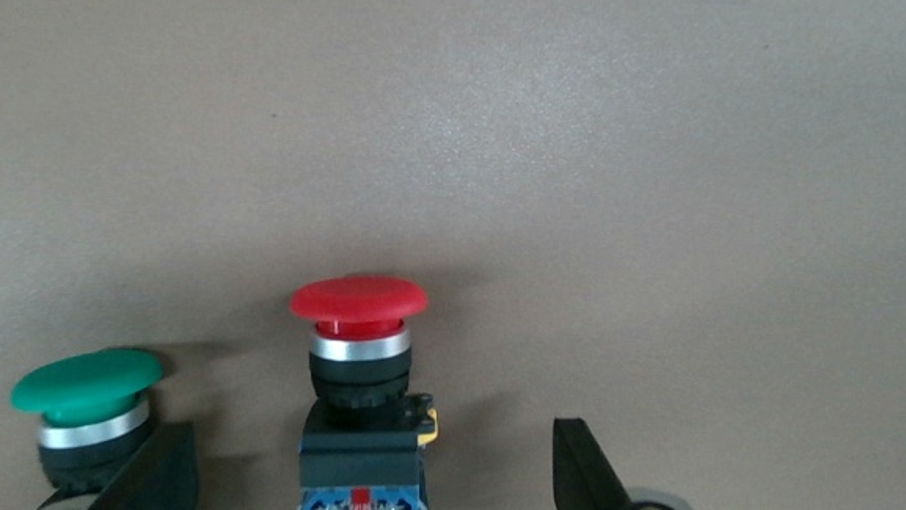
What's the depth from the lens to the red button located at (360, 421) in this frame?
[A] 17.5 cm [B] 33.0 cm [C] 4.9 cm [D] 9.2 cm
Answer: [A]
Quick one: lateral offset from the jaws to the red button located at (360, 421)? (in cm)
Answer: Left 0.5 cm.
